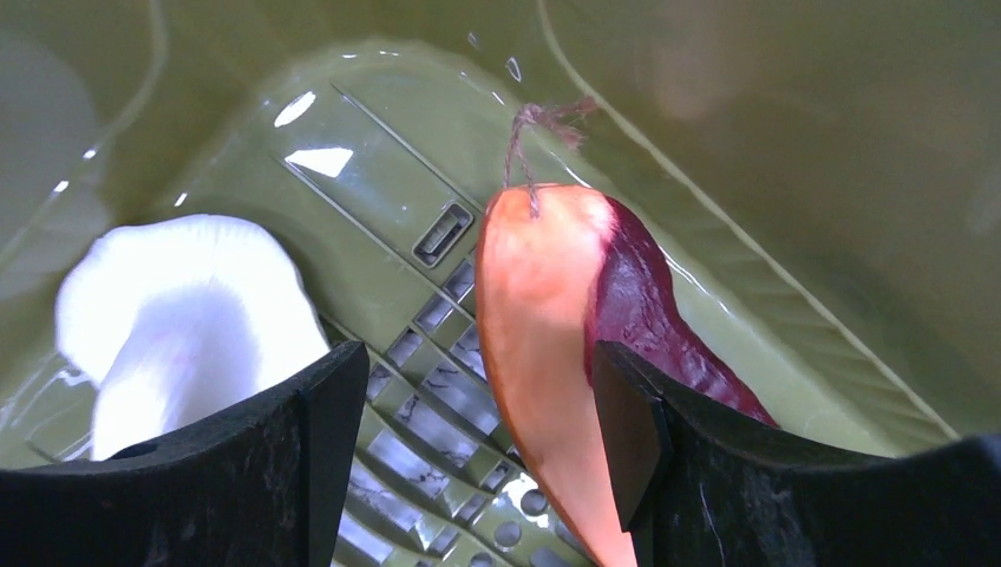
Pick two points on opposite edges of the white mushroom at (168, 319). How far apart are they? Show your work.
True span ~ 7.3 cm
Endpoints: (67, 361), (295, 267)
Span in pixels = sqrt((295 - 67)**2 + (361 - 267)**2) = 247 px
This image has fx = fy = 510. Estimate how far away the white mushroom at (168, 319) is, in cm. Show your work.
Depth = focal length * true span / span in pixels = 510 * 7.3 / 247 = 15.1 cm
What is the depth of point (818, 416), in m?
0.205
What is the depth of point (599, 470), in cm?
15.3
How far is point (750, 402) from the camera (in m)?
0.170
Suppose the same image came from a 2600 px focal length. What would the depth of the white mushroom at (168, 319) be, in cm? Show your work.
Depth = focal length * true span / span in pixels = 2600 * 7.3 / 247 = 76.8 cm
